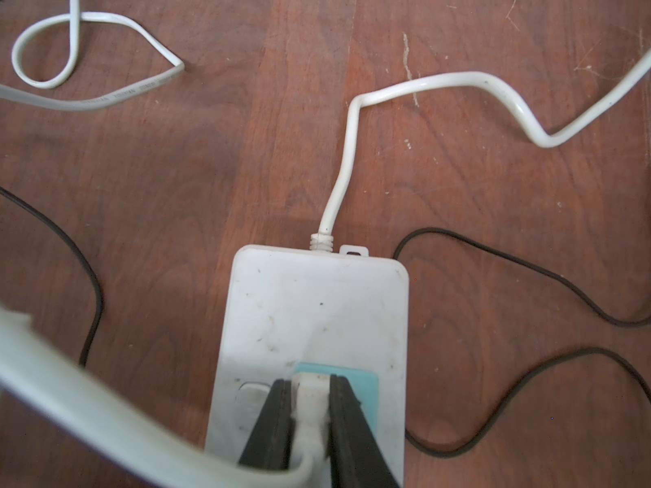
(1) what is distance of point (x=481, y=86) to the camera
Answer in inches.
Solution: Approx. 6.7 in.
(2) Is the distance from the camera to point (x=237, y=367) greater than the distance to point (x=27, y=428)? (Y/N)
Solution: N.
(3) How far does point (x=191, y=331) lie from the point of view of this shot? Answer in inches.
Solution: Approx. 5.6 in.
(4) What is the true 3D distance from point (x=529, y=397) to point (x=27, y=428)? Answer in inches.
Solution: Approx. 9.9 in.
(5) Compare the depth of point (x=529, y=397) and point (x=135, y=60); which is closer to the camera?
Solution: Point (x=529, y=397).
